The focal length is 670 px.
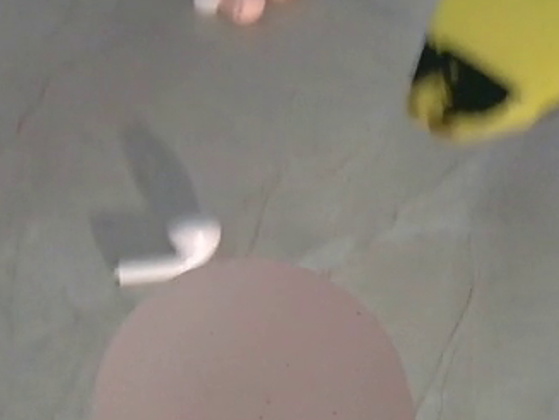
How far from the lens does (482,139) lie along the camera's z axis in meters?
0.24

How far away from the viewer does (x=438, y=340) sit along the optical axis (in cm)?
19.1

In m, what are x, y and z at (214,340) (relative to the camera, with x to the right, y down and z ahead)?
(-0.008, 0.016, 0.082)

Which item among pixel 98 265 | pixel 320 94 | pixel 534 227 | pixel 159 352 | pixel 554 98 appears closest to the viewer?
pixel 159 352

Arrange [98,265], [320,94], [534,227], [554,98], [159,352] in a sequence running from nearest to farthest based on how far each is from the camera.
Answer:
1. [159,352]
2. [554,98]
3. [98,265]
4. [534,227]
5. [320,94]

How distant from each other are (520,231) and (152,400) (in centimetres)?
16.9

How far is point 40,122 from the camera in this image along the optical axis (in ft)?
0.71

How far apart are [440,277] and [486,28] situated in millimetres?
75

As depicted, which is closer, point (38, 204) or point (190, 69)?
point (38, 204)

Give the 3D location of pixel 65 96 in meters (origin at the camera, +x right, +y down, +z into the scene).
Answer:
(-0.072, -0.038, 0.224)

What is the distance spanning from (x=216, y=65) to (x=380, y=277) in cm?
9.9

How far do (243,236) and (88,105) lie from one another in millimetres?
71

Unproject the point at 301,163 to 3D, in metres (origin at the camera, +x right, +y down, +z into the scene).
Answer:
(0.007, -0.015, 0.222)

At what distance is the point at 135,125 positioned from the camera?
22.1 cm

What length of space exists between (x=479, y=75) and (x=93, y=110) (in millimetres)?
125

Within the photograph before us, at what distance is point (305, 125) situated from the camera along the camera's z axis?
0.23 m

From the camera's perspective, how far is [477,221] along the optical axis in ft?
0.72

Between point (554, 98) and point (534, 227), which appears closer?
point (554, 98)

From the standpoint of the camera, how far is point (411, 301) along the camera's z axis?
0.20 m

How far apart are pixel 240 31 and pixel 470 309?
0.13 metres

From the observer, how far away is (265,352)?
8.2 centimetres

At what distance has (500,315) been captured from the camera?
0.20 meters

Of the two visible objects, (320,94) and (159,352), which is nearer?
(159,352)
